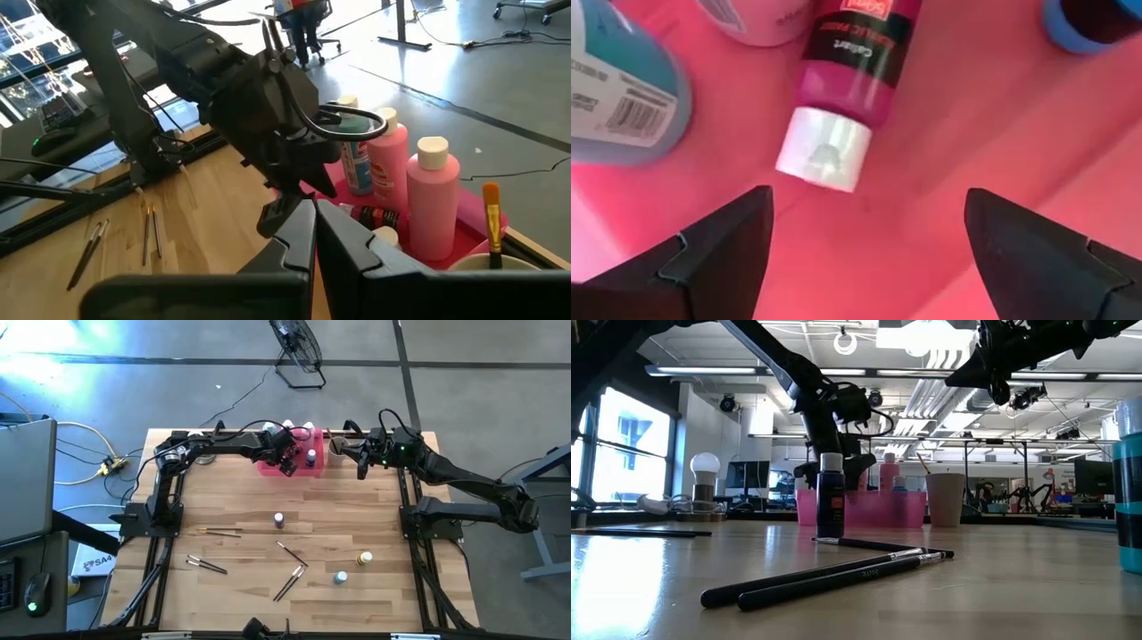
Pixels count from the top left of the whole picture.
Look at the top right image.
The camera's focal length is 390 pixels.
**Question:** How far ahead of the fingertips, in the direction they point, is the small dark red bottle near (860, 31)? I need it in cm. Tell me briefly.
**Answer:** Still 2.4 cm.

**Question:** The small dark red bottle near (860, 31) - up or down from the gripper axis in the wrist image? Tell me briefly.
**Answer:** I'd say up.

